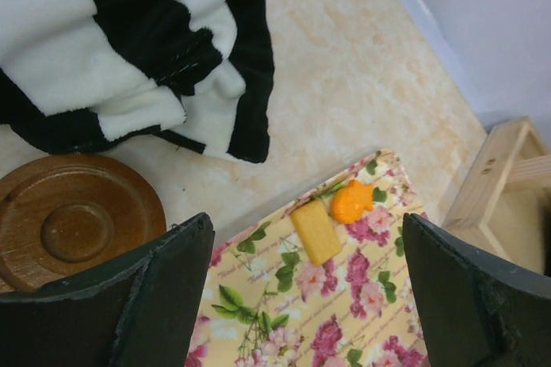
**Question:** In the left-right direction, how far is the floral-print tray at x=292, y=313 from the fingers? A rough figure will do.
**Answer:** left by 12 mm

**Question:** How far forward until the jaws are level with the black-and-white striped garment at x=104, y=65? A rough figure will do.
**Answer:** 113 mm

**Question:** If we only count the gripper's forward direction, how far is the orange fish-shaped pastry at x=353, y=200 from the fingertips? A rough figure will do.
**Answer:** 121 mm

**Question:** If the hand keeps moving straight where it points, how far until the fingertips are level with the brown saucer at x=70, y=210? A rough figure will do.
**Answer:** 48 mm

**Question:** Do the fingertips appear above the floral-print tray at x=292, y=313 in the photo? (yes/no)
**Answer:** yes

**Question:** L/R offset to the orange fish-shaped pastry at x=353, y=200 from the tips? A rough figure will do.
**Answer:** right by 47 mm

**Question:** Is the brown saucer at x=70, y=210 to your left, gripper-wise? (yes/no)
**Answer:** yes

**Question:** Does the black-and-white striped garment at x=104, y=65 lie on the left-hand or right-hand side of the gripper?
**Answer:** left

